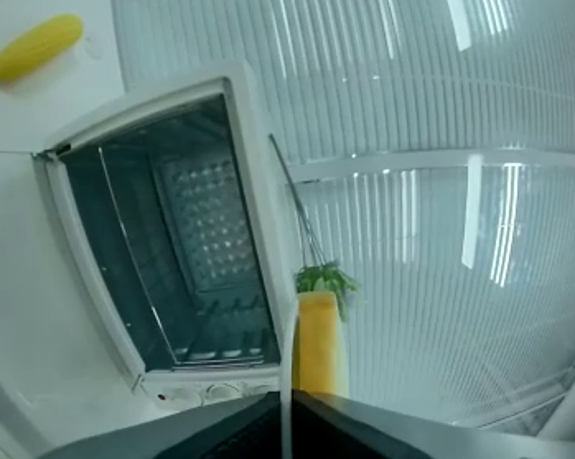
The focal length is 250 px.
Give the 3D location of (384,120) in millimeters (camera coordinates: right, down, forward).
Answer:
(194, -222, 478)

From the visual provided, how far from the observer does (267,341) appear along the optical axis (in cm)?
33.5

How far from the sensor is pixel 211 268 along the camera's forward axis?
1.713ft

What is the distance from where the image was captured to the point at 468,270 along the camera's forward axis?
562 mm

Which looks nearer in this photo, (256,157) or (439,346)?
(256,157)

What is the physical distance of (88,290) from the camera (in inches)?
10.50

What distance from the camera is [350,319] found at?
1.958 feet

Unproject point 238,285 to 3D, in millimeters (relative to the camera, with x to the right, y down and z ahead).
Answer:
(-107, 120, 522)

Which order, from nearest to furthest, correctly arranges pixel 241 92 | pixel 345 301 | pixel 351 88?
pixel 241 92 < pixel 345 301 < pixel 351 88

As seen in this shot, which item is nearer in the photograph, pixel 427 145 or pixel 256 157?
pixel 256 157

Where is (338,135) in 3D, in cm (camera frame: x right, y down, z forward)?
(10.1, -18.7, 48.6)

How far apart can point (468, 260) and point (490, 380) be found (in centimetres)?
57.7

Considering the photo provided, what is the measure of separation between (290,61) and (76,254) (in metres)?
0.485

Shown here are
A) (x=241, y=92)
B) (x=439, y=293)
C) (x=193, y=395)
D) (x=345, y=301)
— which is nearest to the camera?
(x=241, y=92)

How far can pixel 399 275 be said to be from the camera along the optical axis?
22.24 inches

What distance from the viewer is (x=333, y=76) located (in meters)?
0.459

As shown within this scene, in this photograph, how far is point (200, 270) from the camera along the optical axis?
521 mm

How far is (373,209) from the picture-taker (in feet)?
1.722

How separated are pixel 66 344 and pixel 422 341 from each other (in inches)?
31.21

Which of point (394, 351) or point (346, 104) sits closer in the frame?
point (346, 104)

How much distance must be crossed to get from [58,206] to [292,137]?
1.326 feet

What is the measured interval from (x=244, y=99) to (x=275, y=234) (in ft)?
0.425

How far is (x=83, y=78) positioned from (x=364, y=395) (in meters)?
1.049
